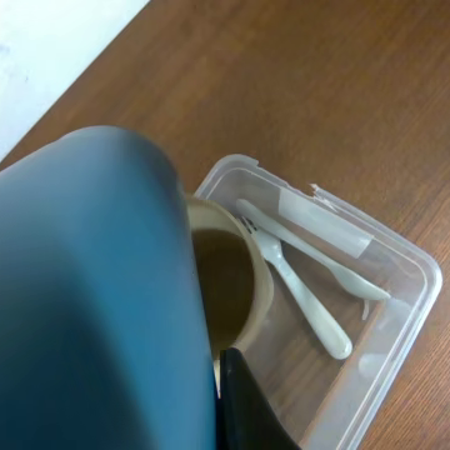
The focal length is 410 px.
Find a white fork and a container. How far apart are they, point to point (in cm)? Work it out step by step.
White fork: at (331, 335), depth ≈ 35.8 cm
Container: at (325, 393), depth ≈ 35.5 cm
Gap in the image plane ≈ 5.0 cm
Depth gap = 35.8 − 35.5 = 0.3 cm
Straight-line distance = √(gap in the image plane² + depth gap²) = √(5.0² + 0.3²) = 5.0 cm
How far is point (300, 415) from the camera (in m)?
0.354
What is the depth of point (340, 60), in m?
0.441
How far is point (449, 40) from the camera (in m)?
0.426
